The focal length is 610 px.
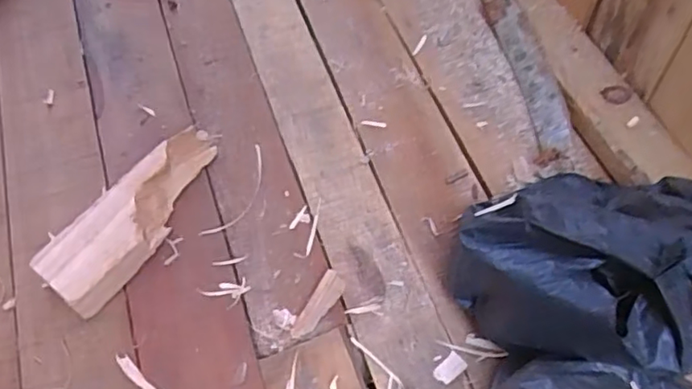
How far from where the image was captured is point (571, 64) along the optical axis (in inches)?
23.37

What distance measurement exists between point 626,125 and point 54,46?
1.896ft

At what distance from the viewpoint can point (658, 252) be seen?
35.2 centimetres

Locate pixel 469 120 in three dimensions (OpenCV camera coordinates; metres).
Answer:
(0.121, -0.073, 0.600)

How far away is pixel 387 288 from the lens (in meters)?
0.50

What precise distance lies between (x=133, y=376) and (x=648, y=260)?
0.37 m

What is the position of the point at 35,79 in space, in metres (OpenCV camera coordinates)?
(-0.312, -0.115, 0.617)

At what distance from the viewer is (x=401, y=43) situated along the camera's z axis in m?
0.65

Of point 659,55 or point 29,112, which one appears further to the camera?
point 29,112

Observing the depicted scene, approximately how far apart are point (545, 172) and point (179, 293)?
0.34m

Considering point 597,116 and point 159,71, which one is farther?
point 159,71

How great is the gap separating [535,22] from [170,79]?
0.38 metres

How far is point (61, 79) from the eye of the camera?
621mm

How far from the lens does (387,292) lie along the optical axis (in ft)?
1.65

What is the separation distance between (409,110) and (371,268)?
0.582 ft

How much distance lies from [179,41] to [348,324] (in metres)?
0.36

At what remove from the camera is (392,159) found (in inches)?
22.59

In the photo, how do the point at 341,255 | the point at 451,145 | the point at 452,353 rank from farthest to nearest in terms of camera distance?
the point at 451,145 → the point at 341,255 → the point at 452,353

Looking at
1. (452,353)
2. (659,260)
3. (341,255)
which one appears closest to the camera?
(659,260)

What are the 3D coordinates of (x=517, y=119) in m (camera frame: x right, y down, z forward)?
(0.168, -0.074, 0.599)

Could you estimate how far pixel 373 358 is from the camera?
1.555ft

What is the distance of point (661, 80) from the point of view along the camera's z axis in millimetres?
539

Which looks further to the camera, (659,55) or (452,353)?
(659,55)
